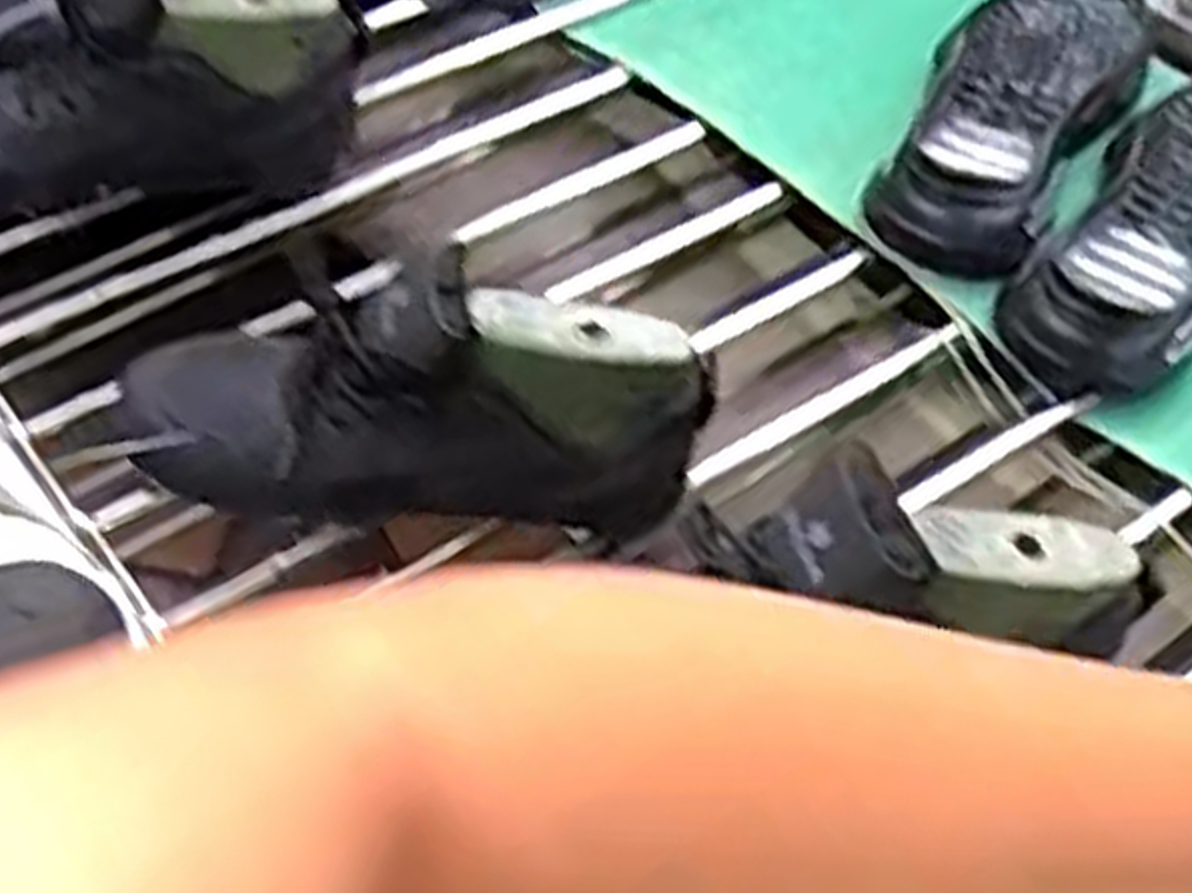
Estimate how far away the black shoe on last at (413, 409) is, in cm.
70.3
